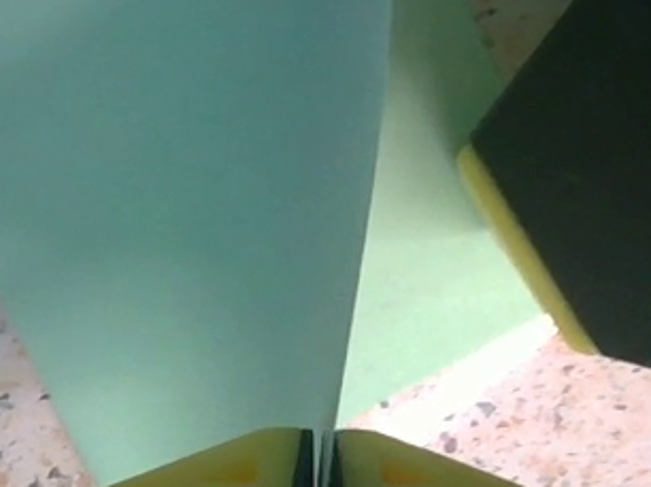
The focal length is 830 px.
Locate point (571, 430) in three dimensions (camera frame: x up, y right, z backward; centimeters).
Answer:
(-3.6, 4.8, -16.7)

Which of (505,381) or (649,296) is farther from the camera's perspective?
(505,381)

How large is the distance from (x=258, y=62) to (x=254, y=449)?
78 millimetres

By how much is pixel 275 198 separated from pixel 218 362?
0.031m

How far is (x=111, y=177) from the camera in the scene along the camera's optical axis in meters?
0.141

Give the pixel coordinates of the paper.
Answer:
(139, 39)

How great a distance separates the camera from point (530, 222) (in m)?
0.116

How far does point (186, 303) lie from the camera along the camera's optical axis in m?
0.147

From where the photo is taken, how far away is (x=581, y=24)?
9.0 cm

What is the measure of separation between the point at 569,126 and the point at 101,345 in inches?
3.49

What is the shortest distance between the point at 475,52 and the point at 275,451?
9.2 centimetres

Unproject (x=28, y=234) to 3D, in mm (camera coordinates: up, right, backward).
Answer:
(2, -50, -140)

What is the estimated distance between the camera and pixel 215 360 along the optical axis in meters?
0.150

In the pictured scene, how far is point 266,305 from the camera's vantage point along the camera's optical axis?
15.0 centimetres

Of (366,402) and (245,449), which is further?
(366,402)

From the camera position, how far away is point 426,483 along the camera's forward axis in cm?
7.7

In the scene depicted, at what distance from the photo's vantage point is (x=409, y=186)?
0.151 m
